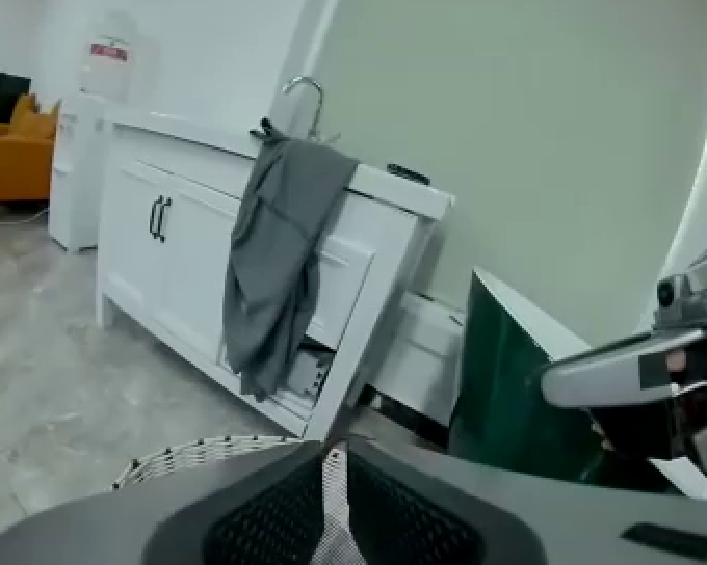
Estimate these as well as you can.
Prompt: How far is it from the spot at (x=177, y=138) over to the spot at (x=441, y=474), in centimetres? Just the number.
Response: 86.1

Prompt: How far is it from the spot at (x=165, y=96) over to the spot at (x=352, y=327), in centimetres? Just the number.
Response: 154.3

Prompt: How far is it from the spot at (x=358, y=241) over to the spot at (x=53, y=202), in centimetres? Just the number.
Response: 195.5

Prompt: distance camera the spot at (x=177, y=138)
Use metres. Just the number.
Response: 0.677

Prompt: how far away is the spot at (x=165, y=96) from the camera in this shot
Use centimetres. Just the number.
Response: 129.1

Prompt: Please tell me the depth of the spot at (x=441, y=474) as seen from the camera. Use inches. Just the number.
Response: 3.2

